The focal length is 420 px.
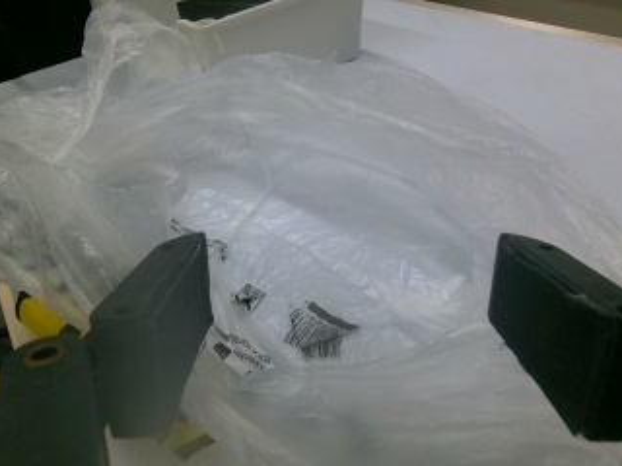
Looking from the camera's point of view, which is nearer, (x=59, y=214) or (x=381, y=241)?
(x=59, y=214)

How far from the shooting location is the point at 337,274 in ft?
0.72

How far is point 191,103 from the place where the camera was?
0.28 m

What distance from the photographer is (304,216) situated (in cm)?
25.4

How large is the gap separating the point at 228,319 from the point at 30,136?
0.16 metres

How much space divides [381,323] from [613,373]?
0.442 ft

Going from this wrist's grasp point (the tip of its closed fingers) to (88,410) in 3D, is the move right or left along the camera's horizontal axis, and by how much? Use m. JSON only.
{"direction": "left", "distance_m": 0.037}

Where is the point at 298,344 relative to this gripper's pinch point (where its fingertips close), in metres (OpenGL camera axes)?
(-0.015, -0.045, -0.083)

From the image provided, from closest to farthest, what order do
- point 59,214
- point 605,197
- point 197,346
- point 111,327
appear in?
point 111,327 < point 197,346 < point 59,214 < point 605,197

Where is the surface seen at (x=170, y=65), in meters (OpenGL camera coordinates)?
(-0.101, 0.121, -0.303)

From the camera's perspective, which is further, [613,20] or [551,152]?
[613,20]

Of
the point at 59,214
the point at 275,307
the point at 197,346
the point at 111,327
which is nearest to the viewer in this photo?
the point at 111,327

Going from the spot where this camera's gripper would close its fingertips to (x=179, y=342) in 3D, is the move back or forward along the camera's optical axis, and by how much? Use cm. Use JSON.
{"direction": "back", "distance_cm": 3.1}

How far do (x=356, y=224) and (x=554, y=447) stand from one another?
0.14 m

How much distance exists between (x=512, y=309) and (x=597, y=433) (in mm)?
26

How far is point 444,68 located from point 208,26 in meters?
0.21

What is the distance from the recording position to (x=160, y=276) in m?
0.08

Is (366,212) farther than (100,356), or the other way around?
(366,212)

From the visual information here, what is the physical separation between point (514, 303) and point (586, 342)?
0.066 feet

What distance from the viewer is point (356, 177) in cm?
27.2

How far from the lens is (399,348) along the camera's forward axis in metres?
0.19

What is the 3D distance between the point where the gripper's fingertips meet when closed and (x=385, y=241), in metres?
0.12

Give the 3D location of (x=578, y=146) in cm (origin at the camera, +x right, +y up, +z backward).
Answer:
(18.1, 5.9, -28.4)

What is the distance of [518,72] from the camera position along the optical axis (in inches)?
14.46

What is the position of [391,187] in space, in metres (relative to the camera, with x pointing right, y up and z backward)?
(0.050, 0.028, -0.262)

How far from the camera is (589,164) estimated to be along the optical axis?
270 mm

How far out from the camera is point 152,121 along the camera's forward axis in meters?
0.27
